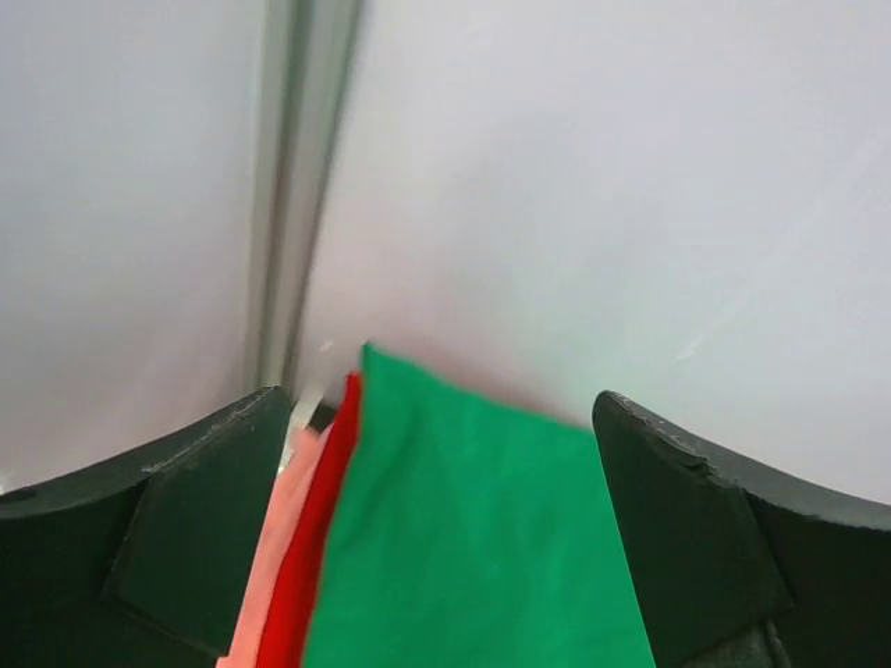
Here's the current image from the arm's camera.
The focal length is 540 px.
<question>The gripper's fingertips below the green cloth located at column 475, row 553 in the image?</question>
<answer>no</answer>
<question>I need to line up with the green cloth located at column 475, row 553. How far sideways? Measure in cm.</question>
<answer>right 1.7</answer>
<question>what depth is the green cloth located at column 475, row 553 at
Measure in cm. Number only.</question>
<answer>28.7</answer>
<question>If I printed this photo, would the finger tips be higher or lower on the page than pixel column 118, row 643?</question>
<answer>higher</answer>
